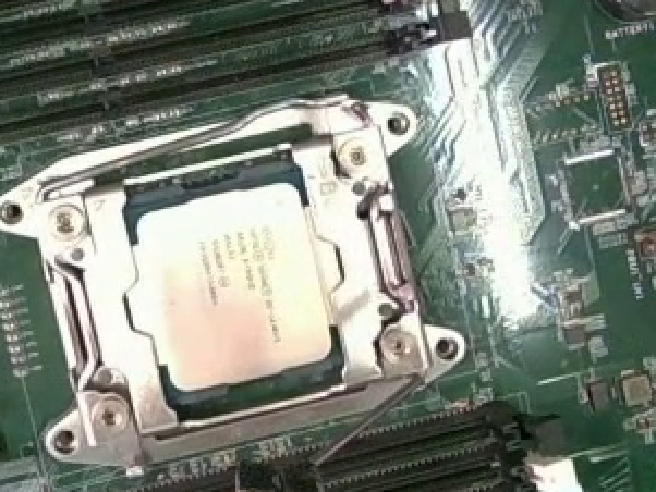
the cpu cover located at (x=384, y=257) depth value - 21 centimeters
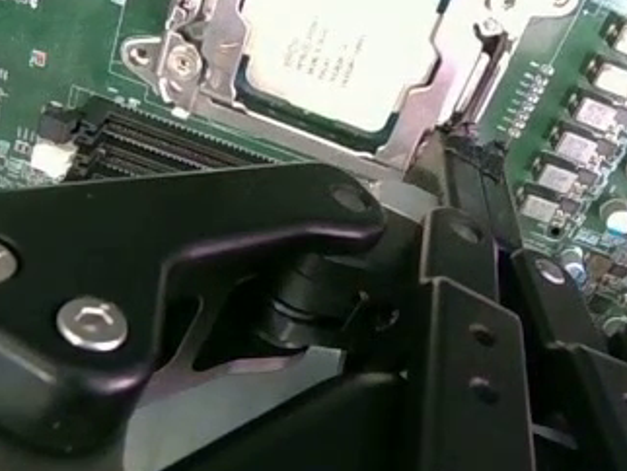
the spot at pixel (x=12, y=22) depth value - 21 centimeters
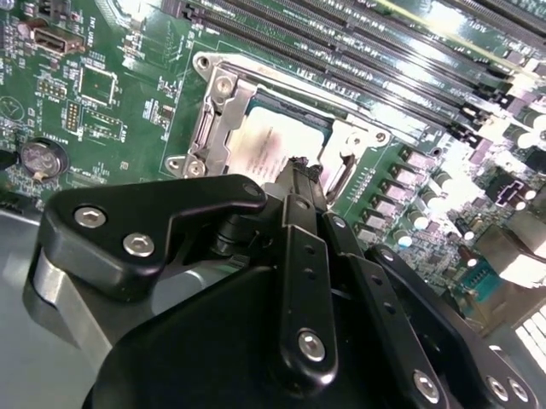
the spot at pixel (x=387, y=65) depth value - 15 centimeters
